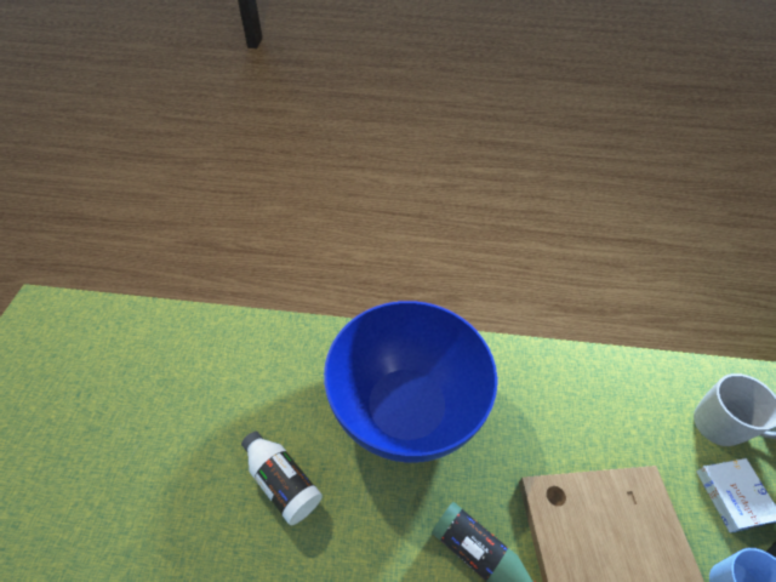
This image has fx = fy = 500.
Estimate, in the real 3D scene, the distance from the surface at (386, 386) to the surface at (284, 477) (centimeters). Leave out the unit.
22.4
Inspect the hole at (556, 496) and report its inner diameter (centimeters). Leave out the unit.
2.9
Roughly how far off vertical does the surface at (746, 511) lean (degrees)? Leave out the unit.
90
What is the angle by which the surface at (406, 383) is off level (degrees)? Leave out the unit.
0
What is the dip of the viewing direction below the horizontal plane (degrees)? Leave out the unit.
52
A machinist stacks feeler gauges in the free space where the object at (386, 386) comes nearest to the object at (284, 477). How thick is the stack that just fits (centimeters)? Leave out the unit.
8.4
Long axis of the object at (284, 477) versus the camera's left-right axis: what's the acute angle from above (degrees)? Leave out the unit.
47
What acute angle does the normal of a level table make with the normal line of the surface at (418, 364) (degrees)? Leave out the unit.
38
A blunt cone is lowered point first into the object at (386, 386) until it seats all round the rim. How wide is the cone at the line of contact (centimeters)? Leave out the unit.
24.5
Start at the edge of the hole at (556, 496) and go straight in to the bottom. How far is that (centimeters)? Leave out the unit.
2.0
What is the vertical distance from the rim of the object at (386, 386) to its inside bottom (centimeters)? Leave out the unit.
11.0
